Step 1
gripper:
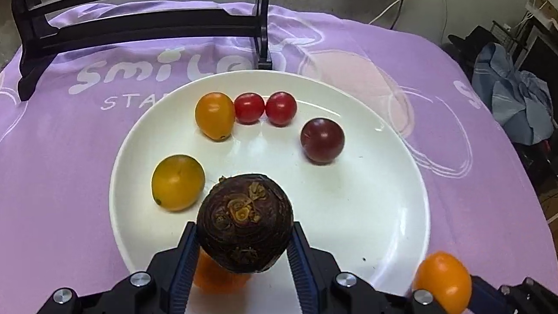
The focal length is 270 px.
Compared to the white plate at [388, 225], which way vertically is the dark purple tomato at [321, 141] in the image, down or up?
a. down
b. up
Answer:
b.
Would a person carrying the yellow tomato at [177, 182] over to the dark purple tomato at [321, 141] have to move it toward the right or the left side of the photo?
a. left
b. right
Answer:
b.
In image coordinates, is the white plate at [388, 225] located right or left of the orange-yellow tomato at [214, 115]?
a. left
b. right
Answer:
b.
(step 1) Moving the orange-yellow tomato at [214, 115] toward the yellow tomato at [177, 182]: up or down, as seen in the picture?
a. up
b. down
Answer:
b.
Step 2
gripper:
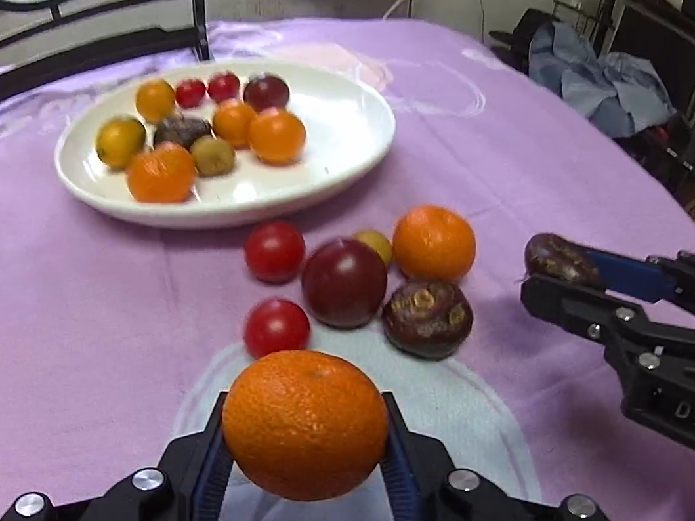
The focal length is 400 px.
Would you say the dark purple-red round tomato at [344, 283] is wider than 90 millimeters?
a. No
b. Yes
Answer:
a.
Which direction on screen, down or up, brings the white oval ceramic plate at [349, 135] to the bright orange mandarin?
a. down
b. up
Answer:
a.
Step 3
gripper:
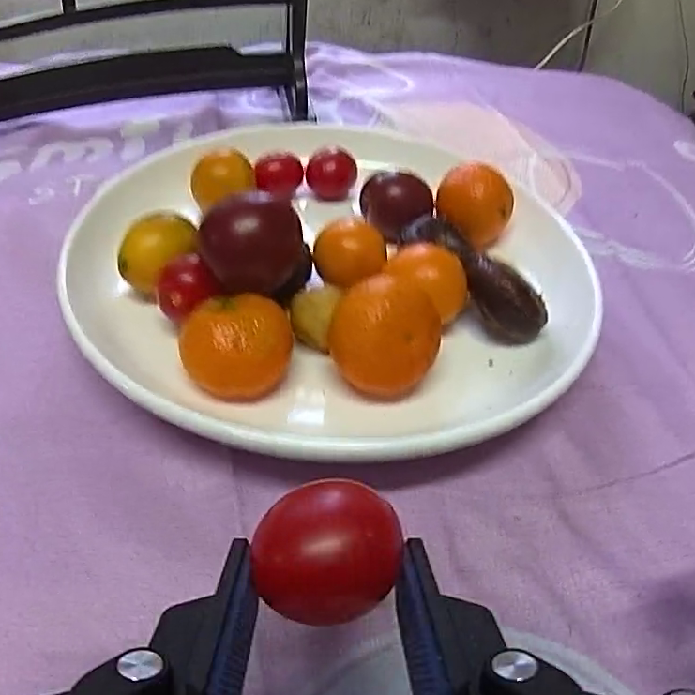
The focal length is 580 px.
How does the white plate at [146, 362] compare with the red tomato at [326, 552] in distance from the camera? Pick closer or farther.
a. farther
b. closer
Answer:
a.
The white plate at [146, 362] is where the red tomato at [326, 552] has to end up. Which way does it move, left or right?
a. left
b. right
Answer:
a.
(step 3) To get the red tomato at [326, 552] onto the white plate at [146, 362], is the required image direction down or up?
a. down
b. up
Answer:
b.
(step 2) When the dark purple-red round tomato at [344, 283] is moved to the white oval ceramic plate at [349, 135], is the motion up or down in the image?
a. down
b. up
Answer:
b.
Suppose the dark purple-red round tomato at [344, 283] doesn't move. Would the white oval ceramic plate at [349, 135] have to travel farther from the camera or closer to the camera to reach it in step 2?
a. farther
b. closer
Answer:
b.
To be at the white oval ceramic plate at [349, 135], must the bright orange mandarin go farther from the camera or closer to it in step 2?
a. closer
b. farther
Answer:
b.
